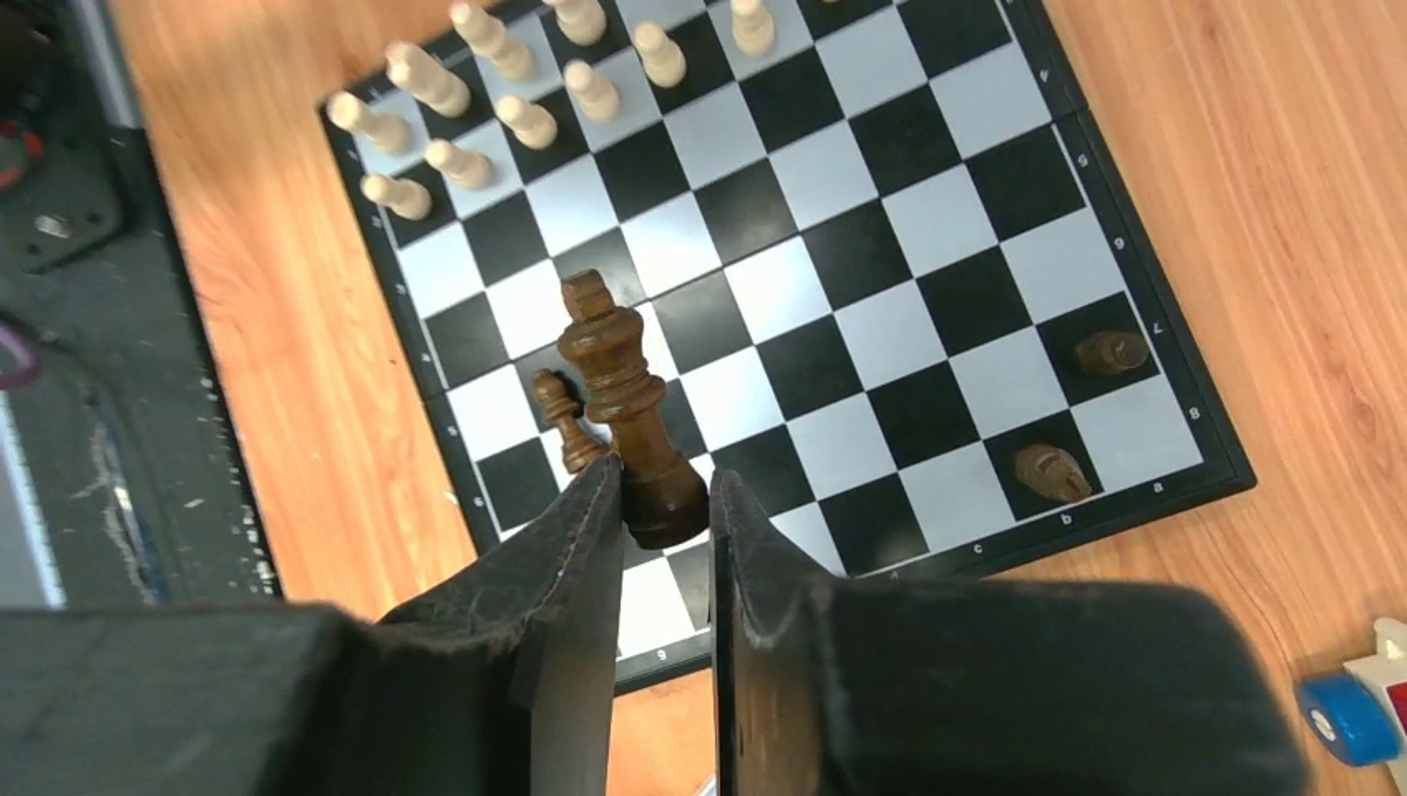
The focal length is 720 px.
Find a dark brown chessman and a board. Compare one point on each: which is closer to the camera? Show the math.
Dark brown chessman: at (598, 344), depth ≈ 12.6 cm
Board: at (847, 208), depth ≈ 26.4 cm
Depths: 12.6 < 26.4
Closer to the camera: dark brown chessman
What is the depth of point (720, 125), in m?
0.27
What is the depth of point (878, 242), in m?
0.26
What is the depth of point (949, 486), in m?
0.26
